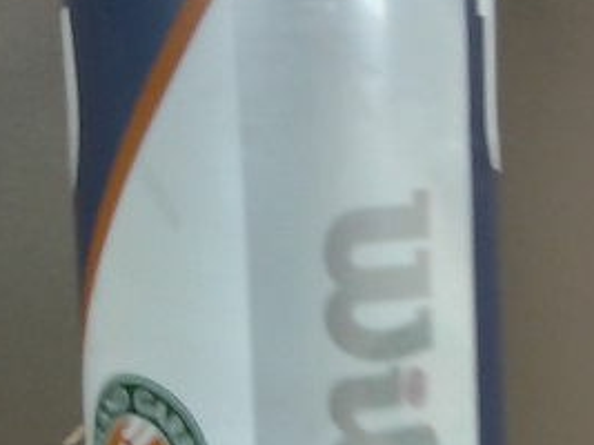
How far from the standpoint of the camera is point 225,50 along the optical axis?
0.474 ft

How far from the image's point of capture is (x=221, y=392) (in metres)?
0.15

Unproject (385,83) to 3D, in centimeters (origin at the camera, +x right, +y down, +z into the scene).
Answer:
(1.3, -2.0, 14.6)

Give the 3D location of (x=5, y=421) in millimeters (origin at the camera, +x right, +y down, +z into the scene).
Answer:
(-62, 43, 222)

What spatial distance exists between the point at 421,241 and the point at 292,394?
0.03 meters

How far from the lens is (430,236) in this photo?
0.15 m

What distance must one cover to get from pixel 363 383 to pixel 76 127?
5.8 cm

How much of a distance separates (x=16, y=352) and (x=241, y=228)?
0.10 meters

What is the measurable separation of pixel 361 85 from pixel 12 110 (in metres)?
0.10

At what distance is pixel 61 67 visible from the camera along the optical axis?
220 millimetres

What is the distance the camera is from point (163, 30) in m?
0.15

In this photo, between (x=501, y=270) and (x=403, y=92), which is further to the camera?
(x=501, y=270)

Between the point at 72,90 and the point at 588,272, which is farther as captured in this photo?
the point at 588,272

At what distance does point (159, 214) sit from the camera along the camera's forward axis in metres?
0.15

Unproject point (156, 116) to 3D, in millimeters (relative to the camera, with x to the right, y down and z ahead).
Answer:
(-20, -15, 147)

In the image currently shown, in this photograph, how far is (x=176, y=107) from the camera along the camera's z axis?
0.15 m

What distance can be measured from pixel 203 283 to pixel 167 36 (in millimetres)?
35

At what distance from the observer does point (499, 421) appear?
164 mm

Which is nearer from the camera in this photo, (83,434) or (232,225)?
(232,225)

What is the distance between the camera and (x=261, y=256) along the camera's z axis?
14.5 centimetres
